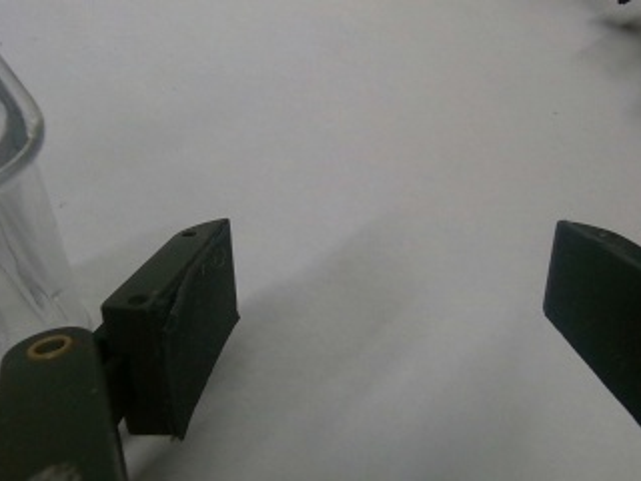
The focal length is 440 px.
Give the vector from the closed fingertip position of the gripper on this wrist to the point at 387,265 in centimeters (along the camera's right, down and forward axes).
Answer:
(0.7, 0.7, 3.9)

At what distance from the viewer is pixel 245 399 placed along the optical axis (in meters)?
0.117

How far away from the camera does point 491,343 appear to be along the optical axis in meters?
0.147

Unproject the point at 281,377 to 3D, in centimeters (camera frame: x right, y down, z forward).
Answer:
(-1.1, 3.8, 12.2)

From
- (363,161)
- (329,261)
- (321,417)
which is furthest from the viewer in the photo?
(363,161)

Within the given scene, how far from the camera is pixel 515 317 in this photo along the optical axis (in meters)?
0.155

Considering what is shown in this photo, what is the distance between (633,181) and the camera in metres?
0.219

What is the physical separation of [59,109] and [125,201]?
0.040 meters

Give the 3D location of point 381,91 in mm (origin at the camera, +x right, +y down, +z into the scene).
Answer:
(28, -67, 193)

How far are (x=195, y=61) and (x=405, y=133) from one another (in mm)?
89

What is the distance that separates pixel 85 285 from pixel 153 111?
6.6 centimetres

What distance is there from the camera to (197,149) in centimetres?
15.1

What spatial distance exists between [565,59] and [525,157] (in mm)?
111

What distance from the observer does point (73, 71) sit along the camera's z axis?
0.152m

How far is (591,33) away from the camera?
0.958 feet

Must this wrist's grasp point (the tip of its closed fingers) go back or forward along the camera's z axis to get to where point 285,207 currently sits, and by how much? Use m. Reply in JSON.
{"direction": "forward", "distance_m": 0.039}

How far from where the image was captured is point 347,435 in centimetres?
11.9

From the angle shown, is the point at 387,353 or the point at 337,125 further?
the point at 337,125

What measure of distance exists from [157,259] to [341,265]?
0.075 metres

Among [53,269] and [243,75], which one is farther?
[243,75]

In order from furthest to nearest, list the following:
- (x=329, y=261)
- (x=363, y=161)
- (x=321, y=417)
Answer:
(x=363, y=161) > (x=329, y=261) > (x=321, y=417)

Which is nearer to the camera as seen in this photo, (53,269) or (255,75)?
(53,269)

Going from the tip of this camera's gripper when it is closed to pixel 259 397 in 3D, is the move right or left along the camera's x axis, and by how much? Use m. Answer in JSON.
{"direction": "left", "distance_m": 0.033}

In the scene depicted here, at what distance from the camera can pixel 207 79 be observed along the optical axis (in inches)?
6.58

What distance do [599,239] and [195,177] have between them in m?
0.117

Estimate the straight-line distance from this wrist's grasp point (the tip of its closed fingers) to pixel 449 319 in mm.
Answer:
52

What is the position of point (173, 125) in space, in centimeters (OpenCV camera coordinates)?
(-5.0, -4.0, 15.3)
